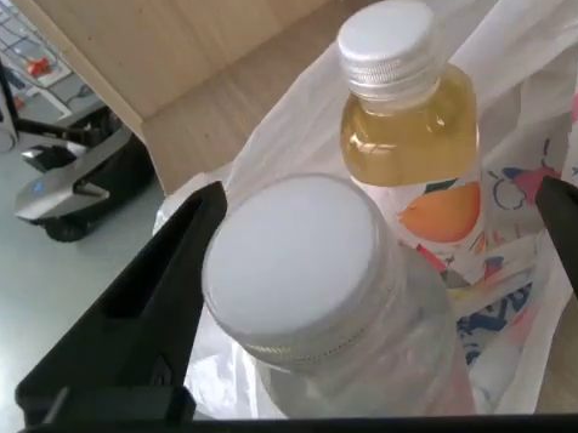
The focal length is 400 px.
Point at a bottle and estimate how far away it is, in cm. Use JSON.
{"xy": [409, 127], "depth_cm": 16.1}
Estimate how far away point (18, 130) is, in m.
1.406
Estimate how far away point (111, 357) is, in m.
0.068
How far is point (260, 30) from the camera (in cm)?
54.6
